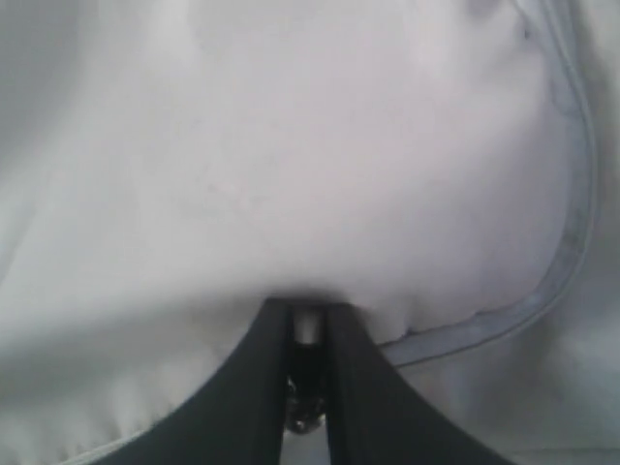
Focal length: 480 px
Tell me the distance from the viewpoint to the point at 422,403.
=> approx. 0.077 meters
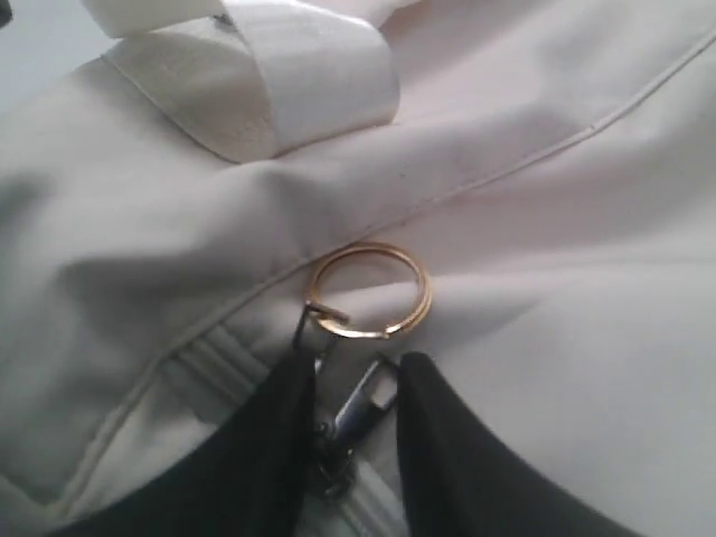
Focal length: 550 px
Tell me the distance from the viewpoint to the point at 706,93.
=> approx. 0.182 meters
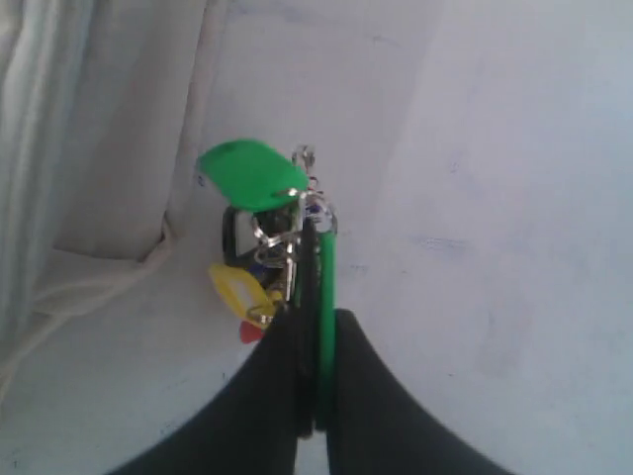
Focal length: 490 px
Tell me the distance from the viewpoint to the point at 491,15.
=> approx. 0.316 meters
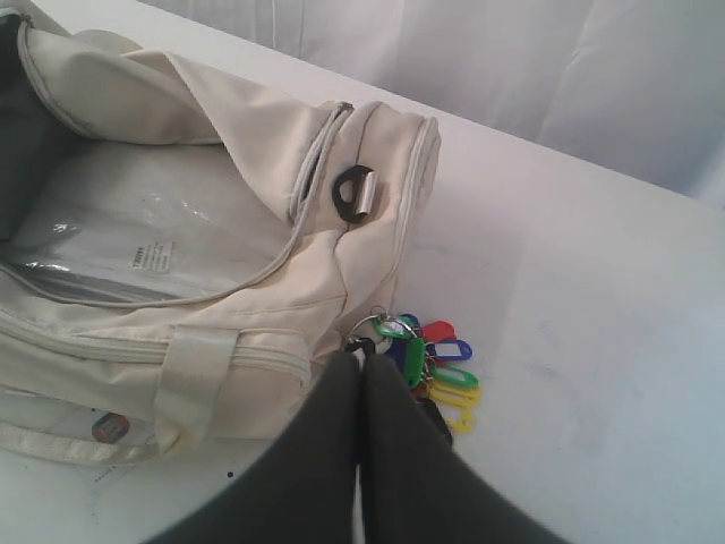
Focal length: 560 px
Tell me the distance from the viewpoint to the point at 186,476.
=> approx. 0.446 meters
